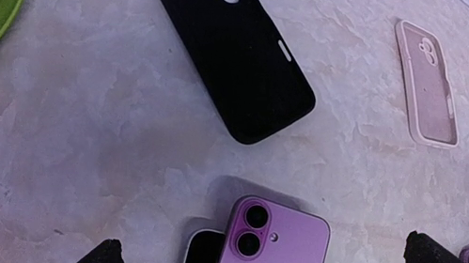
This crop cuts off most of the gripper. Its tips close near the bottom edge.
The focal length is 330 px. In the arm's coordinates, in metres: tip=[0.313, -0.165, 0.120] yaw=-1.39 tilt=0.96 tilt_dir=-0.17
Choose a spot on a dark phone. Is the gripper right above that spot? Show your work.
Dark phone: at (206, 245)
Where the gripper would land: (187, 248)
Offset right in the picture ≈ 0.011 m
Offset up in the picture ≈ 0.002 m
Picture right, in the arm's axes = (cos(yaw), sin(yaw)) = (cos(-1.39), sin(-1.39)) = (0.180, -0.984)
Picture up, in the arm's axes = (-sin(yaw), cos(yaw)) = (0.984, 0.180)
Move = offset right · picture right + offset up · picture up = 0.011 · (0.180, -0.984) + 0.002 · (0.984, 0.180) = (0.004, -0.010) m
Target = tip + move = (0.313, -0.165) + (0.004, -0.010) = (0.317, -0.175) m
Length of the move = √(0.004² + (-0.010)²) = 0.011 m
Lined up (within 0.02 m)? 0.011 < 0.02, so yes
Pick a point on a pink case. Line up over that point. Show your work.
Pink case: at (431, 111)
Where the gripper would land: (187, 248)
Offset right in the picture ≈ 0.258 m
Offset up in the picture ≈ 0.126 m
Picture right, in the arm's axes = (cos(yaw), sin(yaw)) = (cos(-1.39), sin(-1.39)) = (0.180, -0.984)
Picture up, in the arm's axes = (-sin(yaw), cos(yaw)) = (0.984, 0.180)
Move = offset right · picture right + offset up · picture up = 0.258 · (0.180, -0.984) + 0.126 · (0.984, 0.180) = (0.170, -0.231) m
Target = tip + move = (0.313, -0.165) + (0.170, -0.231) = (0.483, -0.396) m
Length of the move = √(0.170² + (-0.231)²) = 0.287 m
Lined up already (within 0.02 m)? 0.287 ≥ 0.02, so no
